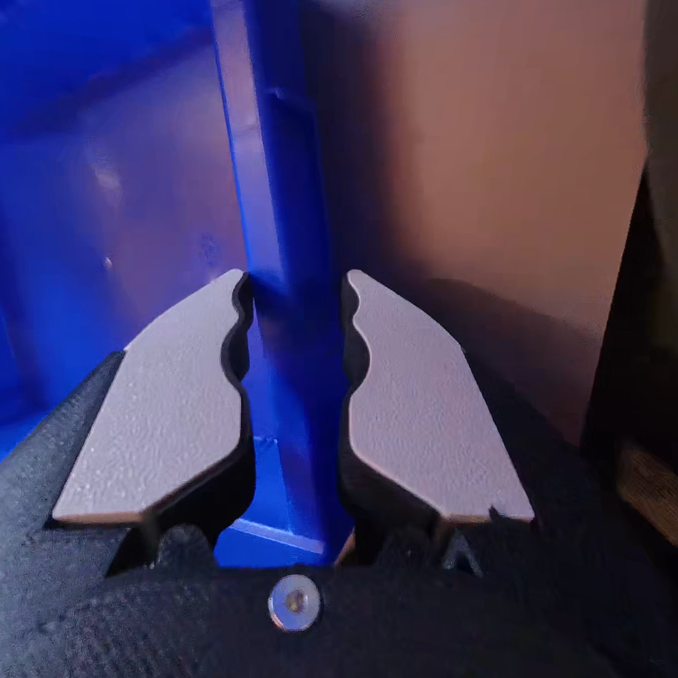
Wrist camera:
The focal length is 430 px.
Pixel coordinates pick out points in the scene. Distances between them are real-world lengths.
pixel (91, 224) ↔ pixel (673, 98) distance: 25 centimeters
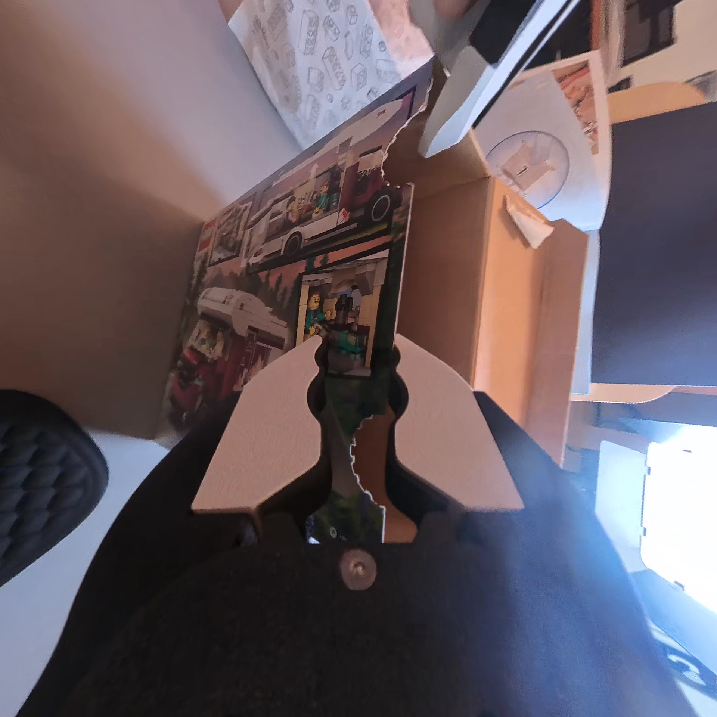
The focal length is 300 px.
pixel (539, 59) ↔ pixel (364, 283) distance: 266 centimeters
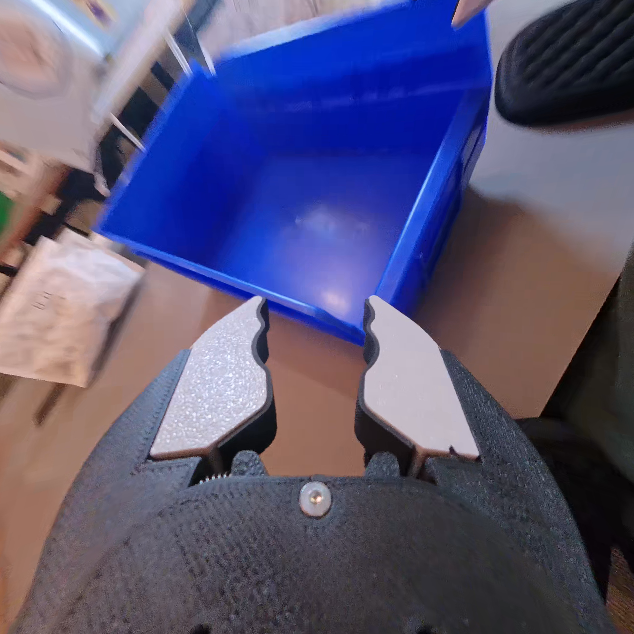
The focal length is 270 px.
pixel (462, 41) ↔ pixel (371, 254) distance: 15 centimeters
